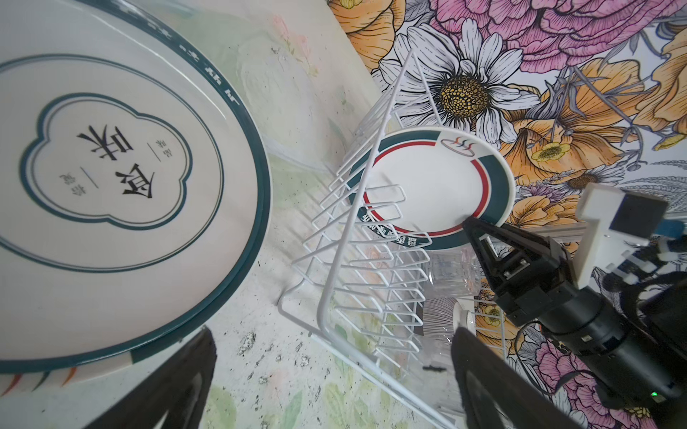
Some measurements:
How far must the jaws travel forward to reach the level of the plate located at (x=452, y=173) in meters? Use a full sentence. The axial distance from the jaws to the plate located at (x=452, y=173) is 0.199 m.
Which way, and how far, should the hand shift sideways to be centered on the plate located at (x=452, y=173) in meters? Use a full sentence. The side-to-side move that centers the gripper on the plate located at (x=452, y=173) is 0.137 m to the right.
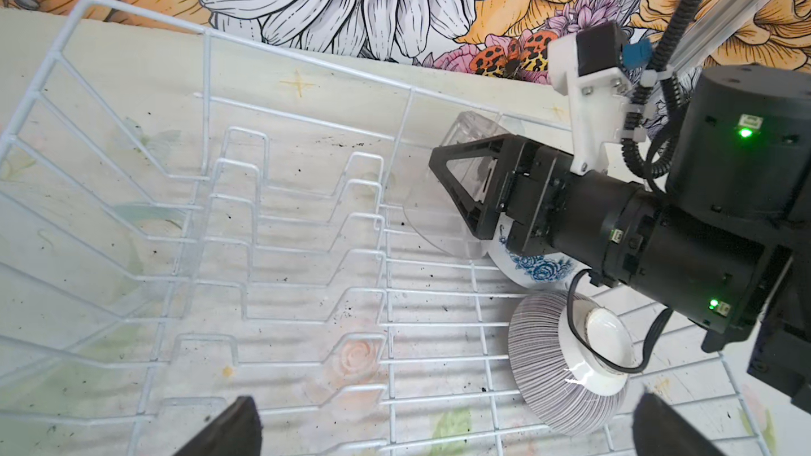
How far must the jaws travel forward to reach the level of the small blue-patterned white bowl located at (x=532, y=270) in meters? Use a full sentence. The axial distance from the jaws to the small blue-patterned white bowl located at (x=532, y=270) is 0.221 m.
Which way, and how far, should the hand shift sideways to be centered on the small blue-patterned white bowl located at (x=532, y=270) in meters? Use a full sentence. The side-to-side move that centers the gripper on the small blue-patterned white bowl located at (x=532, y=270) is 0.079 m to the right.
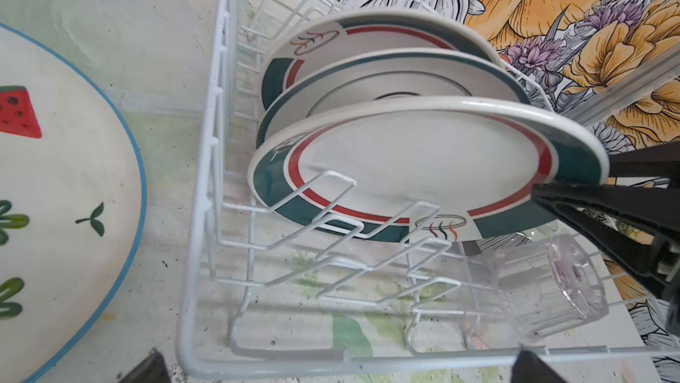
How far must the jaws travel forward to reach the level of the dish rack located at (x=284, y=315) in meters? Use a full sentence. The axial distance from the jaws to the dish rack located at (x=284, y=315) is 0.114 m.
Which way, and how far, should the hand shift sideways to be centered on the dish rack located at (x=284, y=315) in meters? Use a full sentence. The side-to-side move that centers the gripper on the dish rack located at (x=284, y=315) is 0.038 m to the left.
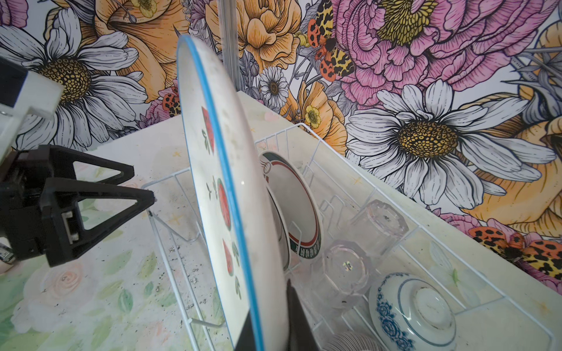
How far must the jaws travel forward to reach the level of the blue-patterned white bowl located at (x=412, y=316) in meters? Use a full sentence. The axial distance from the jaws to the blue-patterned white bowl located at (x=412, y=316) is 0.094 m.
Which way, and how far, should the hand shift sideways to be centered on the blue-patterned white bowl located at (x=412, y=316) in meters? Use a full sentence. The side-to-side move that centers the gripper on the blue-patterned white bowl located at (x=412, y=316) is 0.182 m to the right.
